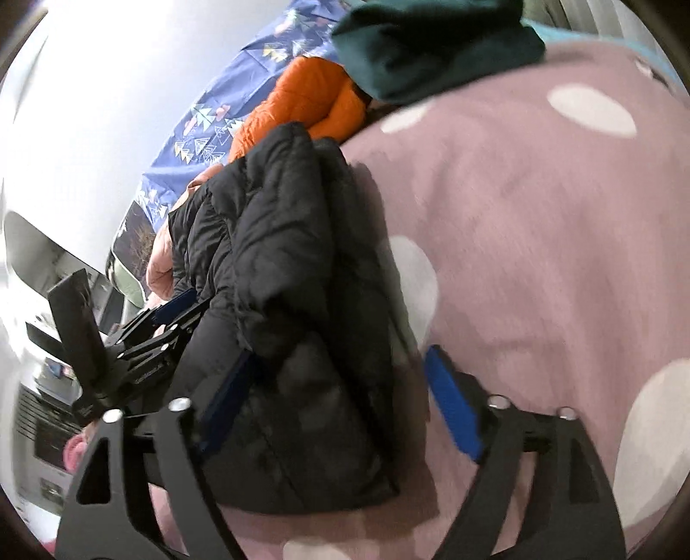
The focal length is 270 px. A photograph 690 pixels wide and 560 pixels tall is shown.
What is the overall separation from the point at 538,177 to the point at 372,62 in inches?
8.38

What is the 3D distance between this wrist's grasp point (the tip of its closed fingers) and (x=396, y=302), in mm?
42

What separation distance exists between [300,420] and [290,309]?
4.9cm

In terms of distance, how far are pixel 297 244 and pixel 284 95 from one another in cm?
27.4

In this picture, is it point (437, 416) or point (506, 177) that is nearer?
point (437, 416)

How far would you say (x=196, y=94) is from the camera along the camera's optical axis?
935 millimetres

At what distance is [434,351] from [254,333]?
7.7 centimetres

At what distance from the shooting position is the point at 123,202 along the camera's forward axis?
1.220m

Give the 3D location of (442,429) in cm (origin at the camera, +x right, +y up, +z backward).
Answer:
(4.5, -6.6, -10.1)

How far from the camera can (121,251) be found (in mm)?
1264

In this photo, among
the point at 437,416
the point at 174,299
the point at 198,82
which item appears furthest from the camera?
the point at 198,82

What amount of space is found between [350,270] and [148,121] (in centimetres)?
157.8

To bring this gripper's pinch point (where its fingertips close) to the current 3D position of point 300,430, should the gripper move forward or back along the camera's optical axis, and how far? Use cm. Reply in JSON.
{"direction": "back", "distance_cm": 2.9}

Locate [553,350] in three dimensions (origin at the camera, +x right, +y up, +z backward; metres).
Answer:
(0.087, -0.028, -0.082)

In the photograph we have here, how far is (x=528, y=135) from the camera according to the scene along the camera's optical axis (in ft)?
0.404

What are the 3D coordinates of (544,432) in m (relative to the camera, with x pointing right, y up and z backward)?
(0.063, -0.046, -0.055)

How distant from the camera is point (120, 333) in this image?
0.630 feet

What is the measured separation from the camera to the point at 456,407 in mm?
77

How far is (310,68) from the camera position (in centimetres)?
26.0

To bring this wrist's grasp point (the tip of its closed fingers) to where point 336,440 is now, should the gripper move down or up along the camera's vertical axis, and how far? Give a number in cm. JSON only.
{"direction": "down", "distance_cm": 2.8}

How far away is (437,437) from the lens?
0.101m

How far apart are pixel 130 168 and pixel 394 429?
1773mm

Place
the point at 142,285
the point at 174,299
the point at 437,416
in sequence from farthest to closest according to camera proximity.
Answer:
the point at 142,285, the point at 174,299, the point at 437,416

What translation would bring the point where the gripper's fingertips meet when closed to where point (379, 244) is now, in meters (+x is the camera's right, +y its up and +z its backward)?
(0.023, 0.061, -0.042)

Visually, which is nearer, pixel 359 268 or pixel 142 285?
pixel 359 268

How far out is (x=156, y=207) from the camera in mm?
1103
